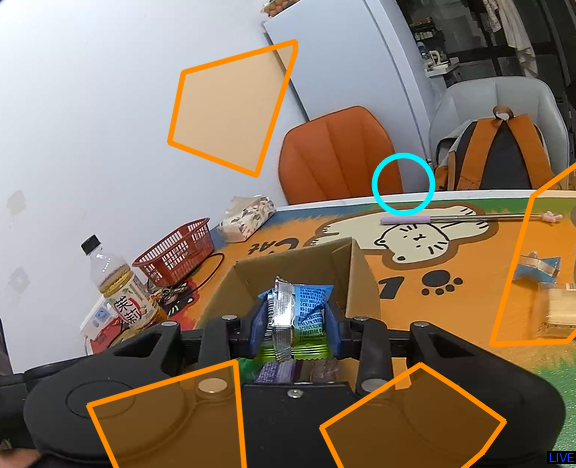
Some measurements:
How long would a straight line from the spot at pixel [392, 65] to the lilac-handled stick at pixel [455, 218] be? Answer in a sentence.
They're about 0.791 m apart.

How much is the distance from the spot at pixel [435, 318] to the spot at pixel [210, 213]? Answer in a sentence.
My estimate is 0.800 m.

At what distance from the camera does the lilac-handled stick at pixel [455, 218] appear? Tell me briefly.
Roughly 0.381 m.

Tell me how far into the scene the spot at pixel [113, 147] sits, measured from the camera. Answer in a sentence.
The depth is 0.677 m.

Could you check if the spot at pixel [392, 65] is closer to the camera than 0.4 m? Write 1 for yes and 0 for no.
0

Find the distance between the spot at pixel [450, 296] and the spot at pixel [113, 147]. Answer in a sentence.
That's roughly 0.875 m.

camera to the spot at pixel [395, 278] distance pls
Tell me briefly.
Looks like 0.345 m.

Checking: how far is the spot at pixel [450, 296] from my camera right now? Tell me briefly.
Around 0.275 m.

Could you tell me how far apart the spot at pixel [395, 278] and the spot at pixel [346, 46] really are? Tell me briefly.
About 0.985 m apart.

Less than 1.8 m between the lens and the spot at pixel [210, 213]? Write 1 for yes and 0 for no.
1

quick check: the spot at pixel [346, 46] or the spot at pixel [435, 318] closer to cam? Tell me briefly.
The spot at pixel [435, 318], by the look of it.

